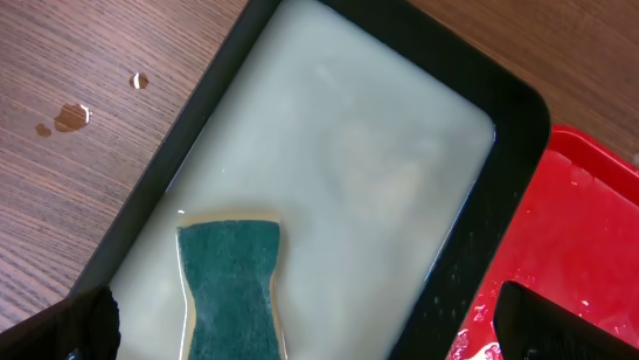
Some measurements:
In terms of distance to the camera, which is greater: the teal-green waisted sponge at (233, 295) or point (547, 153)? point (547, 153)
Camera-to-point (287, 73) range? approx. 9.2 inches
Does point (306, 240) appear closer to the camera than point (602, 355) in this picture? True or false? false
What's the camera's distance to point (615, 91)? approx. 11.4 inches
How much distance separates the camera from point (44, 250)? approx. 8.0 inches
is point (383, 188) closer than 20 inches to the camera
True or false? true
